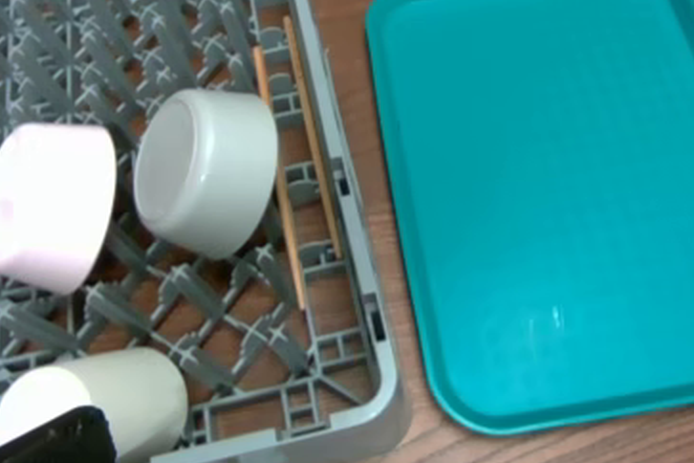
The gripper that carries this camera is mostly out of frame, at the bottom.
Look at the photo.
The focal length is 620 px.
<question>My fingers vs the white cup seen at (209, 146): how far apart, left to right, in millimetres? No need to be exact. Don't use digits.</question>
<answer>One hundred twenty-five millimetres to the left</answer>
